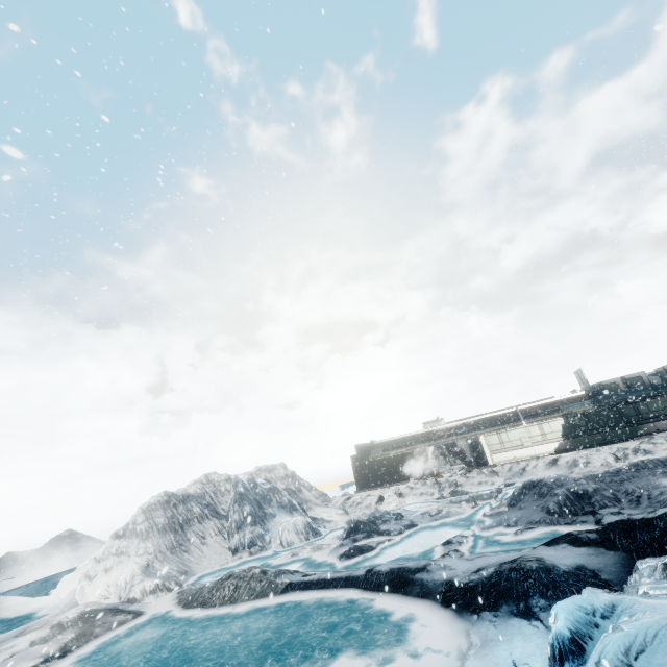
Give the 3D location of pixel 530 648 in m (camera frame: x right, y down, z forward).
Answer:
(4.18, 6.67, 7.05)

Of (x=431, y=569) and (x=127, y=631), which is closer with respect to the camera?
(x=431, y=569)

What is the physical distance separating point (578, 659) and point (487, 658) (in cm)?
198

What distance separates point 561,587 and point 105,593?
22.4m

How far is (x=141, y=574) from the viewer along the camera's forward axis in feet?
60.0

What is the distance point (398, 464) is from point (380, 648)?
27.4 m

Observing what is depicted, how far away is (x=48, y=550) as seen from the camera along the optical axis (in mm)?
41719

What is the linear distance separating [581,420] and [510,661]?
93.9ft

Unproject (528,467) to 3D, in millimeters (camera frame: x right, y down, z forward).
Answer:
(15756, 10798, 26891)

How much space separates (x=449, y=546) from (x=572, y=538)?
5.28m

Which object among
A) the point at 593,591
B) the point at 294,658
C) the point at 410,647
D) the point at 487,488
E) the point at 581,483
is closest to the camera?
the point at 593,591

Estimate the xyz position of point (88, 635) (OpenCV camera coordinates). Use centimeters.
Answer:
(-1006, 1237, 1367)

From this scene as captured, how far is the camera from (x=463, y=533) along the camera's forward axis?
16.5 meters

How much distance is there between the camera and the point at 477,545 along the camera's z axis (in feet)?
48.9

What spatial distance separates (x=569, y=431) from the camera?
29281 mm

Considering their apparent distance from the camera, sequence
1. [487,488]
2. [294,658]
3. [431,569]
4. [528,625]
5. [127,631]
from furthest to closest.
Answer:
1. [487,488]
2. [127,631]
3. [431,569]
4. [294,658]
5. [528,625]

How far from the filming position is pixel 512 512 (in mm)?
17031

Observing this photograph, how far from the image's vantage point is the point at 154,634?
43.9 feet

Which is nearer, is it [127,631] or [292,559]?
[127,631]

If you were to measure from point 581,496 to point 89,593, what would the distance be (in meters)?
26.6

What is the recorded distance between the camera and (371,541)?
1864 cm

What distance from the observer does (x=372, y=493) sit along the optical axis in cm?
3256

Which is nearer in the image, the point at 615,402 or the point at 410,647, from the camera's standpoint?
the point at 410,647
